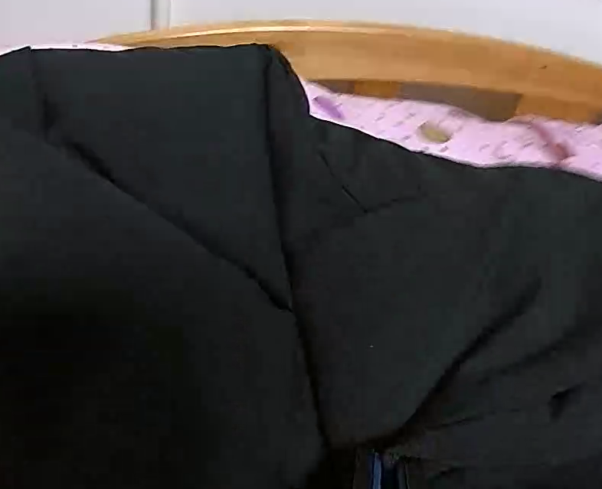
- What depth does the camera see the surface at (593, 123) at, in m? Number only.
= 0.478
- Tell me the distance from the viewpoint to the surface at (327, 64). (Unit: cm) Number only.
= 40.0
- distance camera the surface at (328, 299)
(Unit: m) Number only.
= 0.118
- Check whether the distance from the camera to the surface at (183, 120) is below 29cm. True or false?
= True
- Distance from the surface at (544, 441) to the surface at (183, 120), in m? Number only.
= 0.134
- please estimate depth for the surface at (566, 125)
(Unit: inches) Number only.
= 12.4
